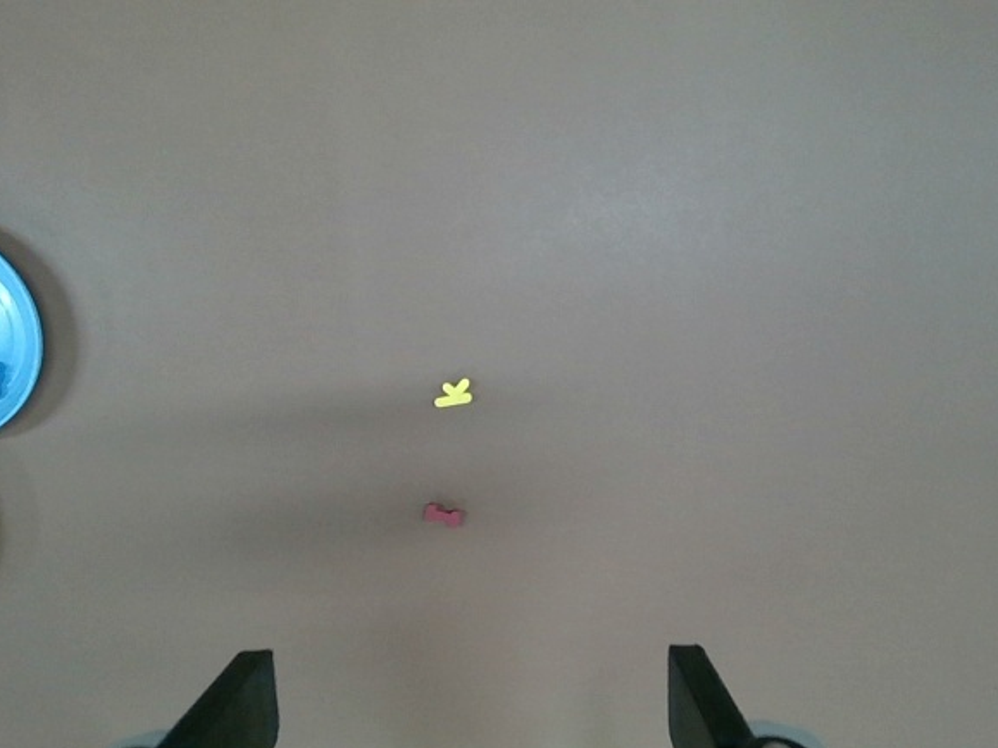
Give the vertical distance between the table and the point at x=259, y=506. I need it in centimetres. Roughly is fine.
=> Relative to the table, the height of the point at x=259, y=506 is 0 cm.
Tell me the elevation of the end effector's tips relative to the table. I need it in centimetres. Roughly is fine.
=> To bring its tips level with the table, the hand must descend 45 cm.
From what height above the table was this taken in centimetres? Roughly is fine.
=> The lens's height over the table is 60 cm.
